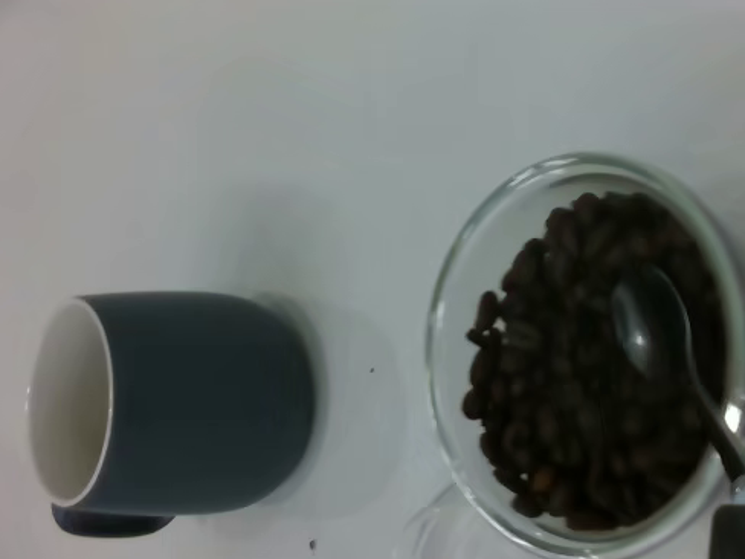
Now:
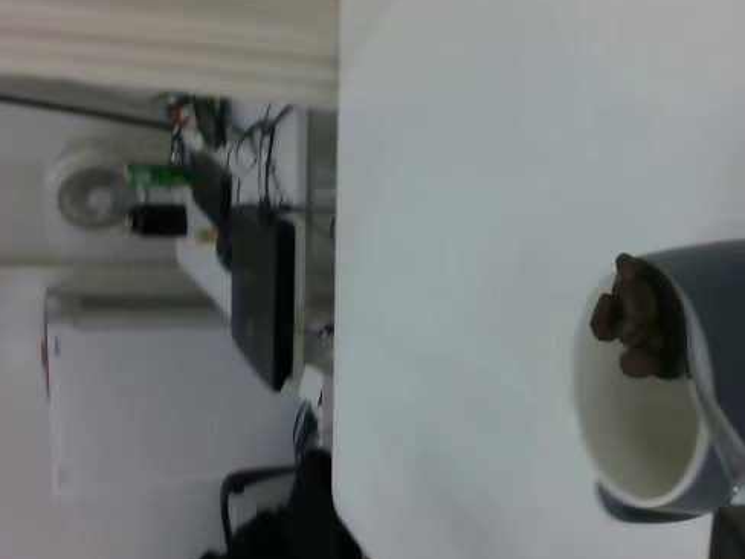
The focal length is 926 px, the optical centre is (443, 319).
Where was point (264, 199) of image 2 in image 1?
out of view
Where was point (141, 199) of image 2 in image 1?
out of view
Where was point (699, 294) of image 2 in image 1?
[121, 328]
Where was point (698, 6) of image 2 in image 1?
[196, 114]
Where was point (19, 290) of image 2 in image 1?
out of view
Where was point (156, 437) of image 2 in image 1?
out of view
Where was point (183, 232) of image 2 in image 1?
out of view
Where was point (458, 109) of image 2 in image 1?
[12, 176]
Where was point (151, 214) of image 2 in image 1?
out of view
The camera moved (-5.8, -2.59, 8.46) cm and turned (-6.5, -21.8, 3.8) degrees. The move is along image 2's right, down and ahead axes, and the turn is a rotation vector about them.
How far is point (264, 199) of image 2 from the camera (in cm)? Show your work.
In image 1: out of view, so can't triangulate
Depth ≈ 146.1 cm
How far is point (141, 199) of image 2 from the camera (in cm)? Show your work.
In image 1: out of view, so can't triangulate
Depth ≈ 270.8 cm
